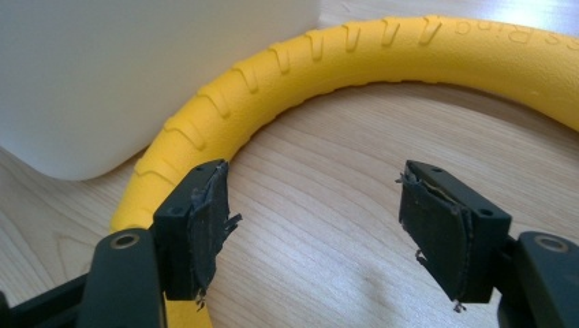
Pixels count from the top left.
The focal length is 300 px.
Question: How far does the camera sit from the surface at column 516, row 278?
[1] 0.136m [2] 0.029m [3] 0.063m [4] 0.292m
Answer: 3

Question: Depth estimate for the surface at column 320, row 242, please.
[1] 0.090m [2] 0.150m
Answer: 2

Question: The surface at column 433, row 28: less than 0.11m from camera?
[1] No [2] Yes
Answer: 1

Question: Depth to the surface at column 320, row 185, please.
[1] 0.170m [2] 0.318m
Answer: 1

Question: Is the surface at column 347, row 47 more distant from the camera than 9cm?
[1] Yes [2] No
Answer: 1

